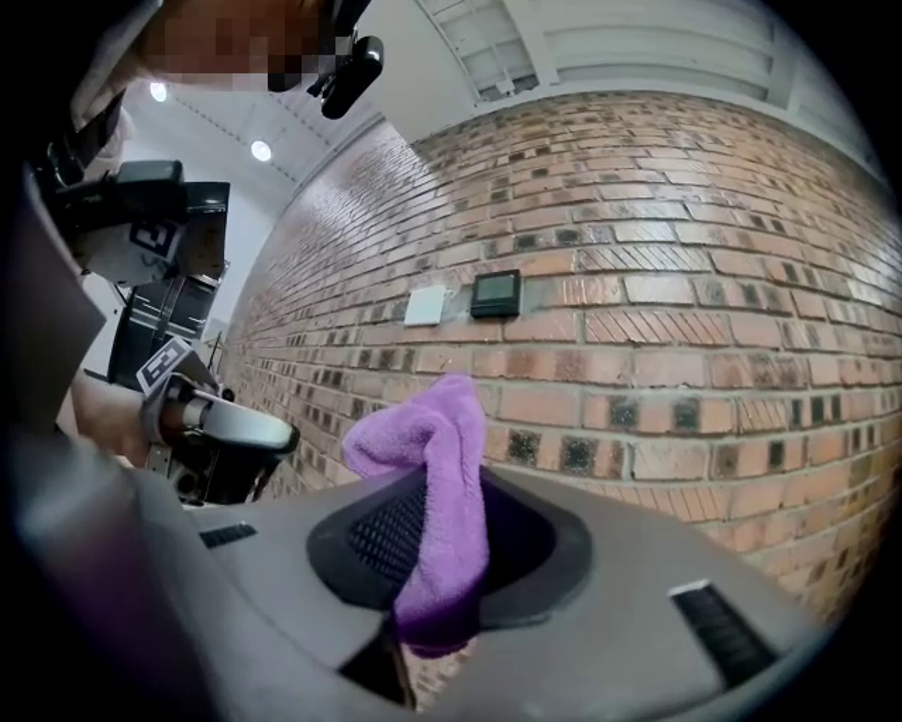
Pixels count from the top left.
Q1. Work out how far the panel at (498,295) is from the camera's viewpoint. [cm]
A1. The panel at (498,295) sits about 36.1 cm away.

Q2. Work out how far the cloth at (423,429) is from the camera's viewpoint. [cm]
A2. The cloth at (423,429) sits about 10.7 cm away.

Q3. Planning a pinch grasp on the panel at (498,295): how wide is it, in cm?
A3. My estimate is 8.7 cm.

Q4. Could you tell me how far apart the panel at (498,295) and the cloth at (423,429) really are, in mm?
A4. It's about 309 mm.

